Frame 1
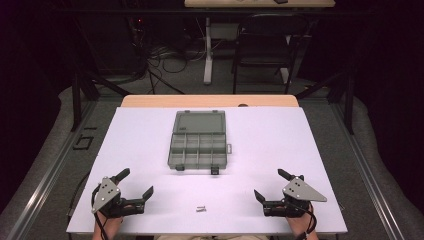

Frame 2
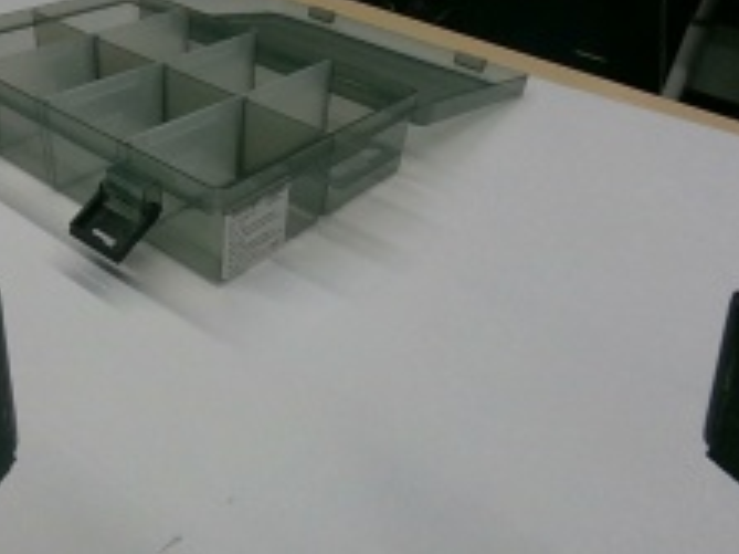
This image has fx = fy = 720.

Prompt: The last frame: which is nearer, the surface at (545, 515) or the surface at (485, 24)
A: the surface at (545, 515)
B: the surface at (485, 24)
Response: A

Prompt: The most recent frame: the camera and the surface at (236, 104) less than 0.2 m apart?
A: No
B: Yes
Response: A

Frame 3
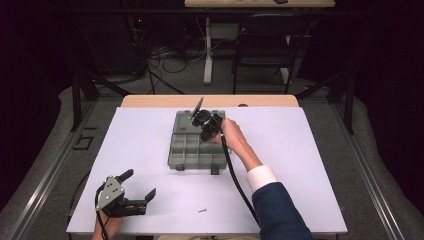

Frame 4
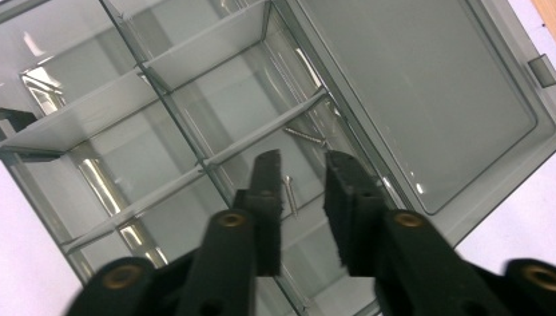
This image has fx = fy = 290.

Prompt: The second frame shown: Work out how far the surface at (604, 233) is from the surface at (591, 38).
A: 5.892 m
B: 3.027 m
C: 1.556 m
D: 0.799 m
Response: C

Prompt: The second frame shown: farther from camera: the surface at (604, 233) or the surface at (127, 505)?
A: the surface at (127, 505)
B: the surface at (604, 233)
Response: B

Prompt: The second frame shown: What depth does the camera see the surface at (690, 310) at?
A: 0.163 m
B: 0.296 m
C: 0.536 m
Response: B

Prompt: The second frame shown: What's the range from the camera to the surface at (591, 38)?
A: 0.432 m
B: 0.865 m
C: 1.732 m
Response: C

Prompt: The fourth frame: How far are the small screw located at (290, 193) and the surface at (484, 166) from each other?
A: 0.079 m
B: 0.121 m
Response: B

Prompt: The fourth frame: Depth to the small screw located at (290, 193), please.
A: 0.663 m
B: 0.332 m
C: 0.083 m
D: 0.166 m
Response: D

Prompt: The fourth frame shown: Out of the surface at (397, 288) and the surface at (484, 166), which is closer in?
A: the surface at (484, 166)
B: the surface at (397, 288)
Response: B

